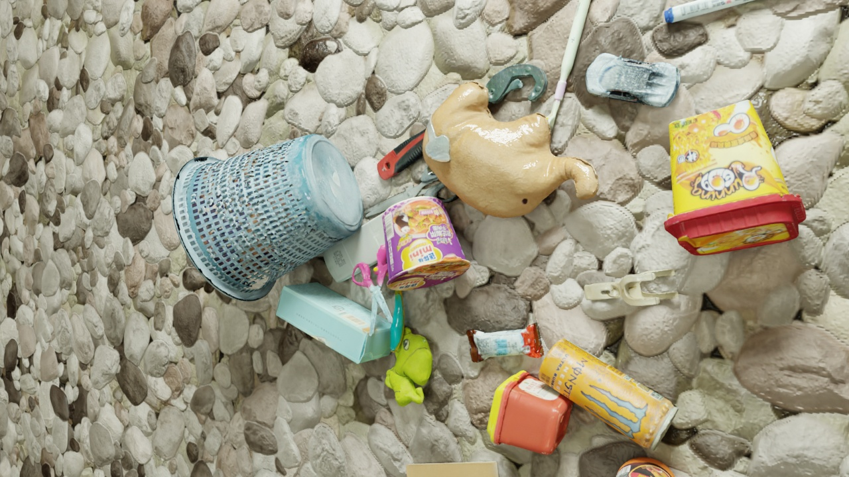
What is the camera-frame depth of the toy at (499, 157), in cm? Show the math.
Edges: (467, 82), (584, 199)
Physical size parallel to the image plane ~ 20.0 cm
Apparent size = sqrt((584 - 467)**2 + (199 - 82)**2) = 165 px
Focal length ~ 610 px
Depth = focal length * physical size / apparent size = 610 * 20.0 / 165 = 73.9 cm
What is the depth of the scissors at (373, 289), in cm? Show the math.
Edges: (383, 245), (369, 334)
Physical size parallel to the image plane ~ 12.5 cm
Apparent size = sqrt((383 - 369)**2 + (334 - 245)**2) = 90 px
Depth = focal length * physical size / apparent size = 610 * 12.5 / 90 = 84.7 cm
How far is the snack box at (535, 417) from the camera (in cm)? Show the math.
Edges: (492, 403), (569, 420)
Physical size parallel to the image plane ~ 9.3 cm
Apparent size = sqrt((569 - 492)**2 + (420 - 403)**2) = 79 px
Depth = focal length * physical size / apparent size = 610 * 9.3 / 79 = 71.8 cm
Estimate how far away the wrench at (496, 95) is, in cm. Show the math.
Edges: (377, 164), (545, 75)
Physical size parallel to the image plane ~ 25.4 cm
Apparent size = sqrt((545 - 377)**2 + (164 - 75)**2) = 190 px
Depth = focal length * physical size / apparent size = 610 * 25.4 / 190 = 81.5 cm
